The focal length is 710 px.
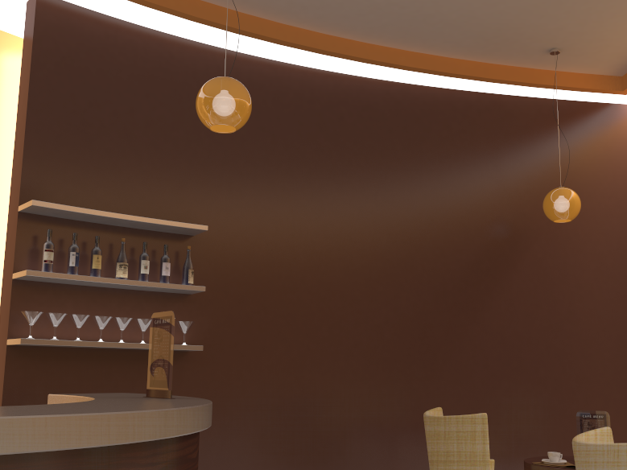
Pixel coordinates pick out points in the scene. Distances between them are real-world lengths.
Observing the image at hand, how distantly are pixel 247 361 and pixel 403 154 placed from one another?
229 centimetres

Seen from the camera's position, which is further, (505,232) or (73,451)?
(505,232)

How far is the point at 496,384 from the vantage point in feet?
20.1

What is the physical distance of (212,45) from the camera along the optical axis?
5.91 meters

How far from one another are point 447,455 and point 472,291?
2.21 metres

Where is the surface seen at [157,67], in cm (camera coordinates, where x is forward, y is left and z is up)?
(545, 119, 127)

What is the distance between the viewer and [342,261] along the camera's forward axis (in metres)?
5.92

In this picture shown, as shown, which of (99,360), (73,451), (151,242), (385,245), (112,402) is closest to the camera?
(73,451)

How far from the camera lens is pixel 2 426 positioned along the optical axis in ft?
6.21

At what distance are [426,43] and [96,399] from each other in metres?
4.26

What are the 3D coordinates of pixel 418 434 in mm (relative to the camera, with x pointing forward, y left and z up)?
(5863, -864, -1652)

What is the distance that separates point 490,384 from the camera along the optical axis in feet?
20.0

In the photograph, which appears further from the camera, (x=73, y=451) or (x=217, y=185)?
(x=217, y=185)

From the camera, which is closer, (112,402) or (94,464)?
(94,464)

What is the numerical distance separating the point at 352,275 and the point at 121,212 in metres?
1.96

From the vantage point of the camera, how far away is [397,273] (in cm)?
607

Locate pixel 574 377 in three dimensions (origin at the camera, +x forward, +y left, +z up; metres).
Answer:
(6.26, -2.29, -1.26)

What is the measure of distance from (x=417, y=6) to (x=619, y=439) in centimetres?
406

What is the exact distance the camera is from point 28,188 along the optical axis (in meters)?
4.72

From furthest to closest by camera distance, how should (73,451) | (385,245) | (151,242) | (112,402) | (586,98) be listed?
(586,98)
(385,245)
(151,242)
(112,402)
(73,451)

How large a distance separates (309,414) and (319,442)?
23 centimetres

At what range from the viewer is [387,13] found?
5.60m

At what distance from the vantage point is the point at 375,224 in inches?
240
